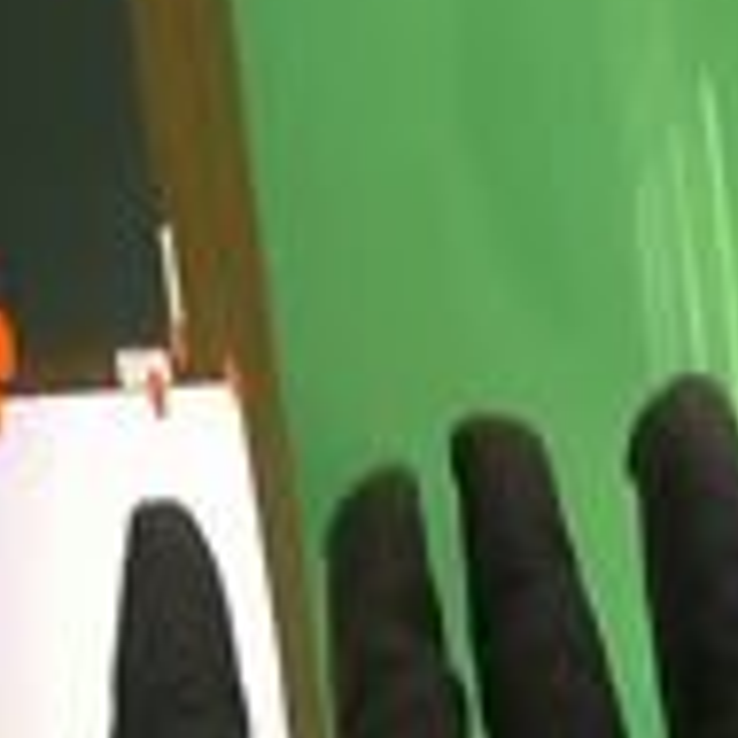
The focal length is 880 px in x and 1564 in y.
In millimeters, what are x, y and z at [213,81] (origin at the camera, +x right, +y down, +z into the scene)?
(-88, -95, 563)

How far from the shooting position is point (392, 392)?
1393 mm

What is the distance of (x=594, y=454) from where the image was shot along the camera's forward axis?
1.340 m

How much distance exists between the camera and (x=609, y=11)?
4.436 ft

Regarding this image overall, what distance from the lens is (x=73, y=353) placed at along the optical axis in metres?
0.381

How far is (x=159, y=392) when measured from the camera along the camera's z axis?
17.17 inches

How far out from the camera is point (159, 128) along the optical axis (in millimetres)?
486

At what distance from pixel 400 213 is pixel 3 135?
3.445 ft

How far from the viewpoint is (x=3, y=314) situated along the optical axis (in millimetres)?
345

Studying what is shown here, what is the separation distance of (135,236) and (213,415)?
6.8 cm

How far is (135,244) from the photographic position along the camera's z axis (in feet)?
1.451

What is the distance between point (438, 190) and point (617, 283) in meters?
0.290

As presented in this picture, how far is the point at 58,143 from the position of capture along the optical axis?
1.313 ft

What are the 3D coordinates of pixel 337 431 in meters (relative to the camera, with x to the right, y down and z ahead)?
(-0.042, 0.056, 1.405)

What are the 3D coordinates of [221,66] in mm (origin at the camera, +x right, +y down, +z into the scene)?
(-86, -103, 579)

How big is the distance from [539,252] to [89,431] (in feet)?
3.467
